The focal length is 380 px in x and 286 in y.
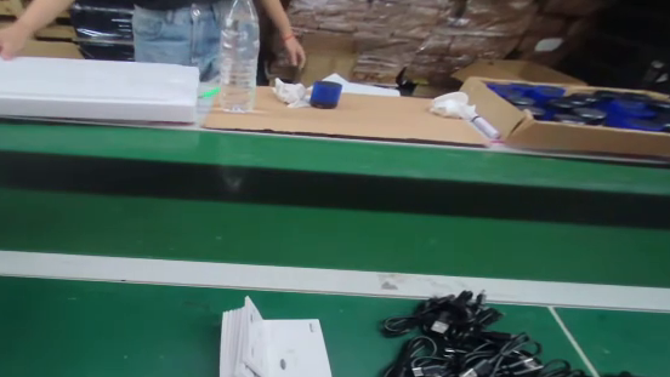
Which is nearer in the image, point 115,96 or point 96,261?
point 96,261

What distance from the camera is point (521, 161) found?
0.793 m

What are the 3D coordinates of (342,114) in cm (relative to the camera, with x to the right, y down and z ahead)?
(0.7, -18.6, 86.4)

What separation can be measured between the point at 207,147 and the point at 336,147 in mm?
222

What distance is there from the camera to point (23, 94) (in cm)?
61.7

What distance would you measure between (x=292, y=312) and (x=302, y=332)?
29 millimetres

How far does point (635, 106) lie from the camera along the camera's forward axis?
1.004m

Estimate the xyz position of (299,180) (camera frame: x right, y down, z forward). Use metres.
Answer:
(-0.059, -0.017, 0.648)

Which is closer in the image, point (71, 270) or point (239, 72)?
point (71, 270)

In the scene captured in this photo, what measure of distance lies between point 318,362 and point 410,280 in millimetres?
169

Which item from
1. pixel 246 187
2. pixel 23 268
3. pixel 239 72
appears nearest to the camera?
pixel 23 268

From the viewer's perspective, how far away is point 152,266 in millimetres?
347

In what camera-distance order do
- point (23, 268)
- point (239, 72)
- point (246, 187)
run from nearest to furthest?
point (23, 268) → point (246, 187) → point (239, 72)

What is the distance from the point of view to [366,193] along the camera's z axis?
688 mm

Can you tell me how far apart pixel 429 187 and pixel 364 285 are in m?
0.365

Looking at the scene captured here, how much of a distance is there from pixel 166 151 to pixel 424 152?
17.41 inches

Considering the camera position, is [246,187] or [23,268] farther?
[246,187]

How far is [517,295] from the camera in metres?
0.406

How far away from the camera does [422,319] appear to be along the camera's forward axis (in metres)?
0.349

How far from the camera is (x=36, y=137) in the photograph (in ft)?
2.034

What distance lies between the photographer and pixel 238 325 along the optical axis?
10.14 inches

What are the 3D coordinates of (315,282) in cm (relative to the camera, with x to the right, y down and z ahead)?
(-1.7, 12.4, 37.4)

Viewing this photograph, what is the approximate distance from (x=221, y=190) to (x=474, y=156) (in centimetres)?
45.2
